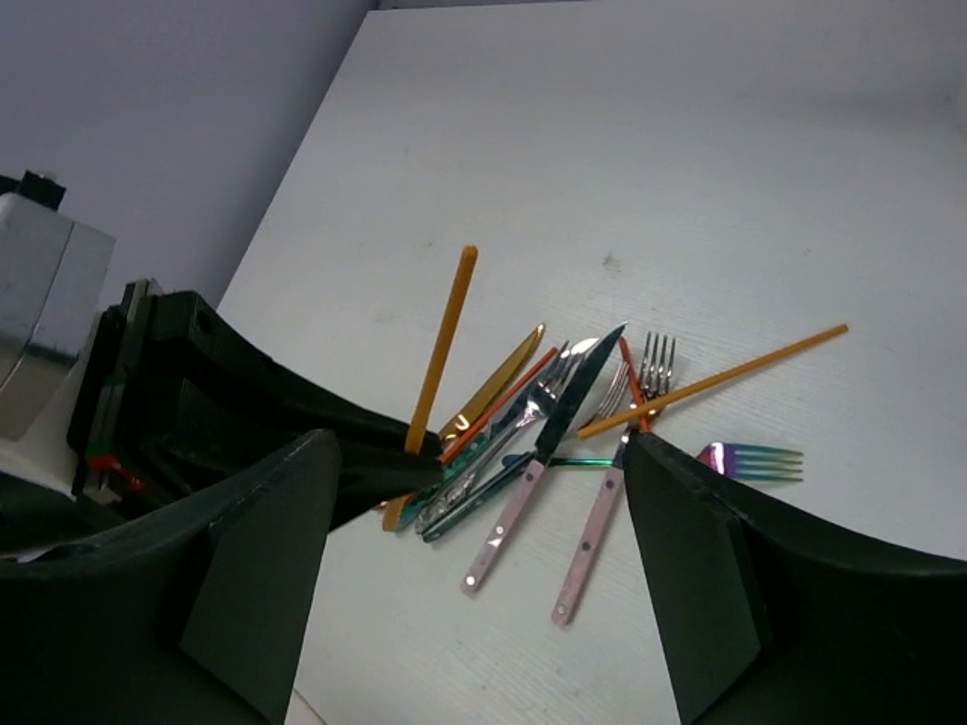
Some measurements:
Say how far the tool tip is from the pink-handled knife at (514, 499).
about 0.309 m
